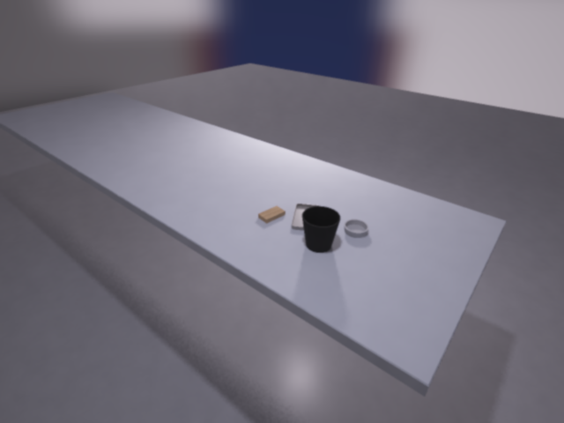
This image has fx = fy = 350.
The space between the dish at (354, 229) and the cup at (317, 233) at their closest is 0.05m.
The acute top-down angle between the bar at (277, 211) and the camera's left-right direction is 41°.
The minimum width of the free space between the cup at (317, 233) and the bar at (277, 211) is 0.11m.
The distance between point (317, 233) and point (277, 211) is 0.18m.
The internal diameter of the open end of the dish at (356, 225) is 0.05m.
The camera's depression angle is 33°.
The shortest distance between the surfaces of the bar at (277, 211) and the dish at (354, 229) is 0.15m.
